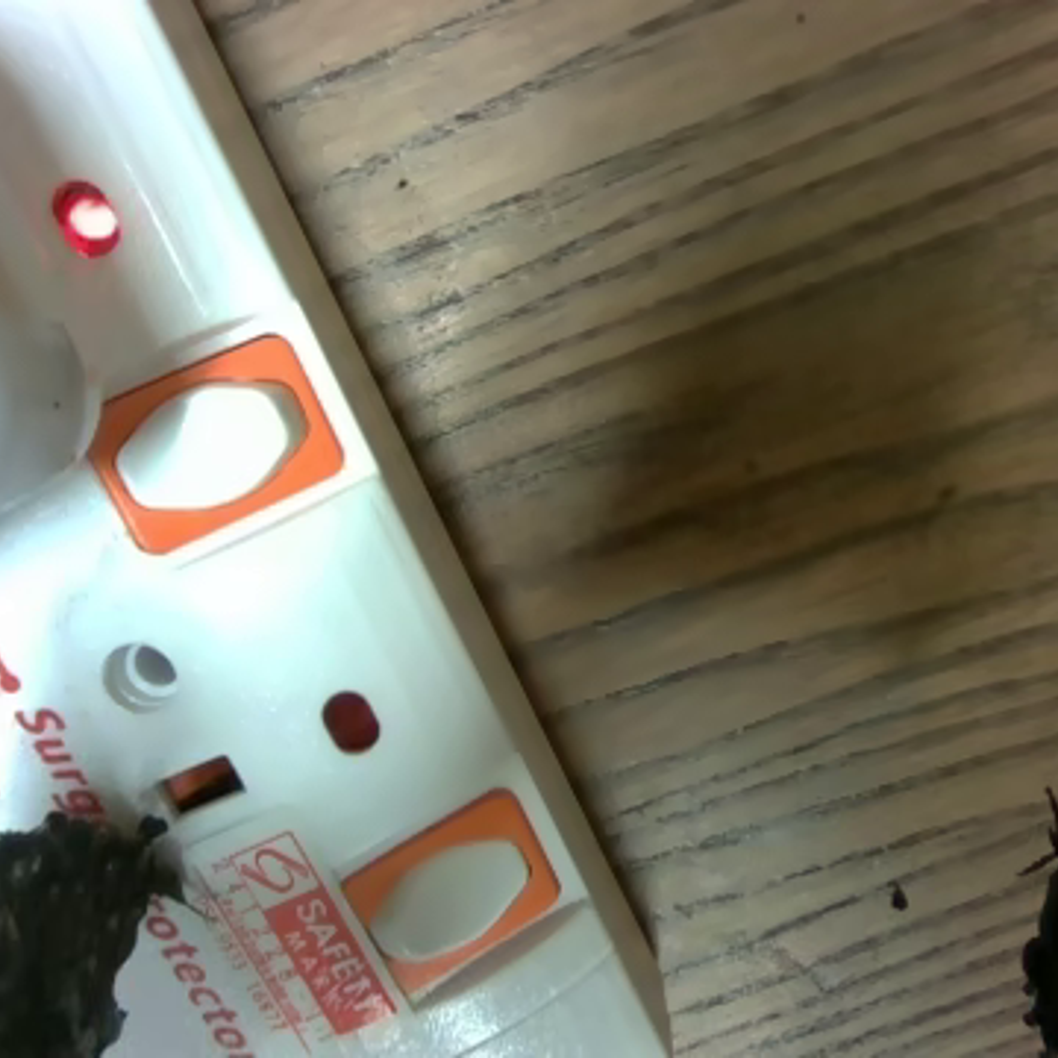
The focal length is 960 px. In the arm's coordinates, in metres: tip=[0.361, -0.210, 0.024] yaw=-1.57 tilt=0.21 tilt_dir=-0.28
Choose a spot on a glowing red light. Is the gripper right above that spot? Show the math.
Glowing red light: at (86, 216)
Spot straight below the gripper: (583, 734)
Gap right in the image: about -0.047 m
Gap up in the image: about 0.064 m
Image right, in the arm's axes = (cos(yaw), sin(yaw)) = (cos(-1.57), sin(-1.57)) = (0.001, -1.000)
Image up, in the arm's axes = (-sin(yaw), cos(yaw)) = (1.000, 0.001)
Move = gap right * image right + gap up * image up = -0.047 * (0.001, -1.000) + 0.064 * (1.000, 0.001) = (0.064, 0.047) m
Target = tip + move = (0.361, -0.210) + (0.064, 0.047) = (0.425, -0.163) m
Length of the move = sqrt(0.064^2 + 0.047^2) = 0.079 m
Lined up (within 0.02 m)? 0.079 >= 0.02, so no
